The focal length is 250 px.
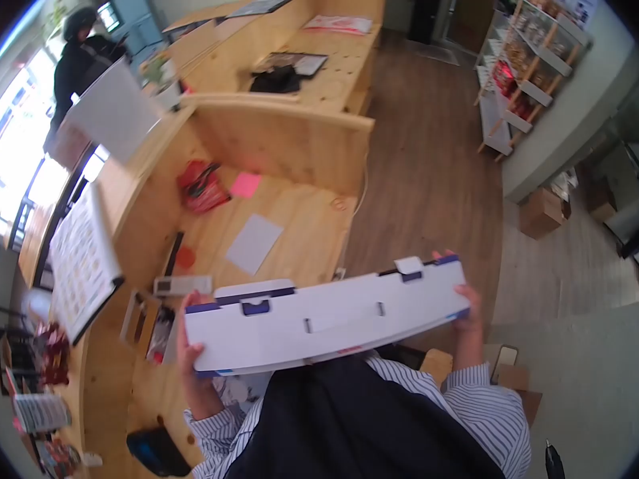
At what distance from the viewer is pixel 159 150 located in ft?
1.441

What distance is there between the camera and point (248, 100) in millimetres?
455

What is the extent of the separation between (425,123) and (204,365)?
223.0cm

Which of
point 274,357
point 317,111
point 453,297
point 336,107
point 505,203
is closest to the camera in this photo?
point 274,357

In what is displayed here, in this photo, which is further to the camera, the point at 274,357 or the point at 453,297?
the point at 453,297

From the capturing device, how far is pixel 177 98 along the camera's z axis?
18.20 inches

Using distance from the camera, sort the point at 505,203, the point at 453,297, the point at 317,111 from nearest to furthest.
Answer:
the point at 453,297 < the point at 317,111 < the point at 505,203

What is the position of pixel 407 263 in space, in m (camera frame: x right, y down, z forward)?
(0.132, 0.036, 0.350)

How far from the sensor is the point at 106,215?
14.38 inches

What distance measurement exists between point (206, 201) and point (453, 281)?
0.635 meters

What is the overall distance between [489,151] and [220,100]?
2.078 meters

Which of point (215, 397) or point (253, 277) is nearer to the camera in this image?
point (215, 397)

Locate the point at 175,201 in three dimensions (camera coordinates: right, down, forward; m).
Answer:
(-0.414, -0.114, 0.613)

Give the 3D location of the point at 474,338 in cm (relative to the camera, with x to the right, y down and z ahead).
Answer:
(26.9, 17.0, 34.0)

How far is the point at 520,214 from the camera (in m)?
1.413

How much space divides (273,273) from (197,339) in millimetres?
334

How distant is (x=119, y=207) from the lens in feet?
1.239

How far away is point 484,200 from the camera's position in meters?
1.604

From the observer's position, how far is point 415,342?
117.2 centimetres

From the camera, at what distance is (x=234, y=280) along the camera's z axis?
1.982ft

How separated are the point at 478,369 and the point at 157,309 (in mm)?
703

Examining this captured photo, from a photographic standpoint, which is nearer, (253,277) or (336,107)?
(253,277)

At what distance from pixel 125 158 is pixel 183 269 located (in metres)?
0.350
